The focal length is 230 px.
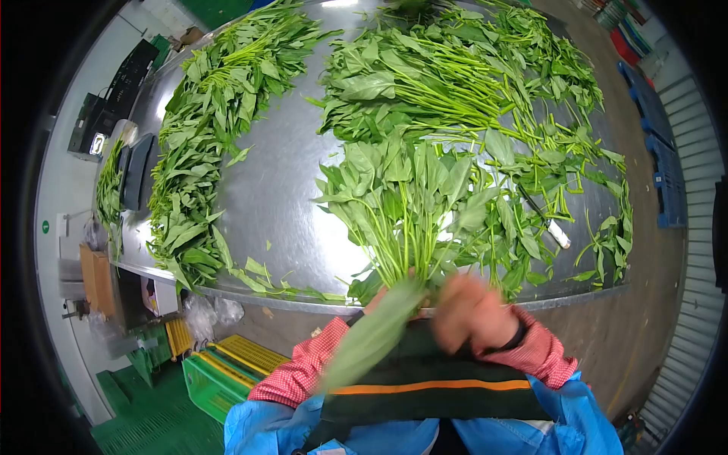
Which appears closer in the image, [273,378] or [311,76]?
[273,378]

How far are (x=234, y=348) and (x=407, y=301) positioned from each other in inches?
58.92

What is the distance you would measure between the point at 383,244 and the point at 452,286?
0.20 meters

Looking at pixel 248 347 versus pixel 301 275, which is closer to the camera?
pixel 301 275

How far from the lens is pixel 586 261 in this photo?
0.43 m

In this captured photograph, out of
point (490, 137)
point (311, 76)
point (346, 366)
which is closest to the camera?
point (346, 366)

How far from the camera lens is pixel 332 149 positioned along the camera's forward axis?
1.602 feet

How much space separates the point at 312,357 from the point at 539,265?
511 millimetres

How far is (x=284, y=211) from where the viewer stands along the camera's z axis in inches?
19.57

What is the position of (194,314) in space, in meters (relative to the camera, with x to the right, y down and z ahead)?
(-1.552, 0.653, 1.410)

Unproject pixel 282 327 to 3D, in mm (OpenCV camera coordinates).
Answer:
(-632, 595, 1346)

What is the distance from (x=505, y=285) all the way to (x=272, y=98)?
74.9 centimetres

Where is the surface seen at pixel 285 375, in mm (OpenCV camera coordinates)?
(-138, 206, 279)

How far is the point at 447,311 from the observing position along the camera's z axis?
21.9 centimetres

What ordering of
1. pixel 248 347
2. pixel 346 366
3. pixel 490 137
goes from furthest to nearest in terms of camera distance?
pixel 248 347
pixel 490 137
pixel 346 366

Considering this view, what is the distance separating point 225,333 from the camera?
1.44 meters

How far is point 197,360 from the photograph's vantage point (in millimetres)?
862

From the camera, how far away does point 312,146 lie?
49.1cm

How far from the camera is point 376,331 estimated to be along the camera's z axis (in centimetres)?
21.1

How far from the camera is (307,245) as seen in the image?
49.4 centimetres

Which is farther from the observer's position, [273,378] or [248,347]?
[248,347]

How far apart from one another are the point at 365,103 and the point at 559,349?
0.58 m

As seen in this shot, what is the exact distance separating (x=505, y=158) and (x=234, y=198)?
0.66m
